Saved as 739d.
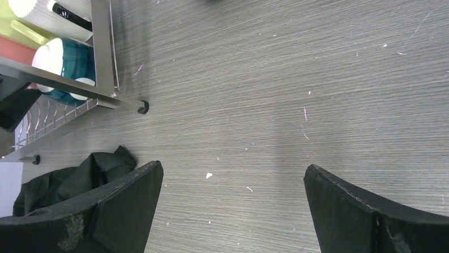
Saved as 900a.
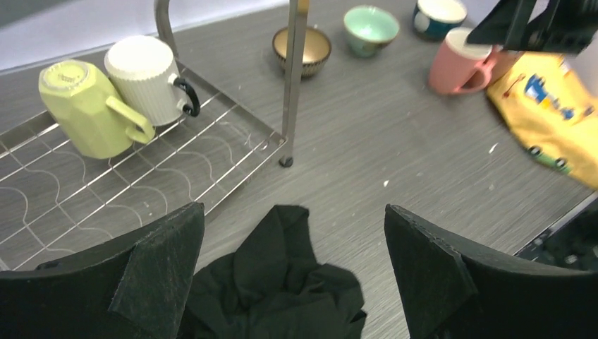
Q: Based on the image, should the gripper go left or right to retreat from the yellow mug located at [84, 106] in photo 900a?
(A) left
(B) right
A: (B) right
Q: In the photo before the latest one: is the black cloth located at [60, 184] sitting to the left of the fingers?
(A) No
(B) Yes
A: (B) Yes
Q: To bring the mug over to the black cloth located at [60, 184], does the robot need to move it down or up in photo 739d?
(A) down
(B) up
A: (A) down
